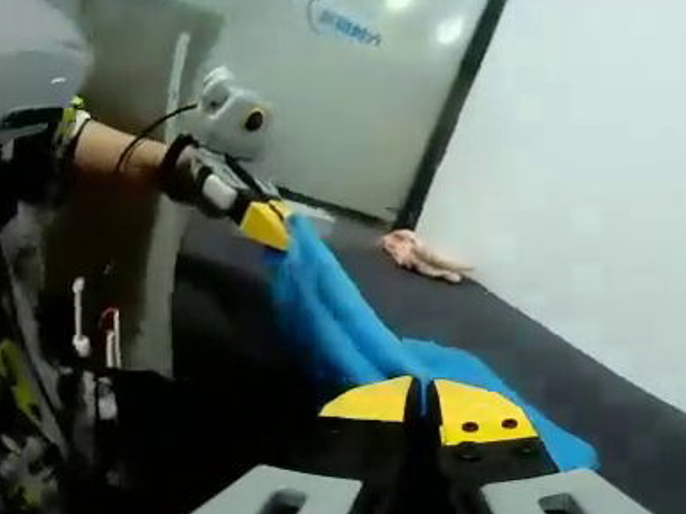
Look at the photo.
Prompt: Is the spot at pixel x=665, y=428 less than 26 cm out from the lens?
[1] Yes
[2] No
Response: 2

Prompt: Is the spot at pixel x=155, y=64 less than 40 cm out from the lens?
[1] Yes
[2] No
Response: 2

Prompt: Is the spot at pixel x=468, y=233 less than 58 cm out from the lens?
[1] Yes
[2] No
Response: 2

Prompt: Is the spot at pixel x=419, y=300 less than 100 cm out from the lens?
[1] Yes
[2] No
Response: 1

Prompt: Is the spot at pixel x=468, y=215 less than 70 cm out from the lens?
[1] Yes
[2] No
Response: 2

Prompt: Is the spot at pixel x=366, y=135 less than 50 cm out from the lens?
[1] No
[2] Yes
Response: 1

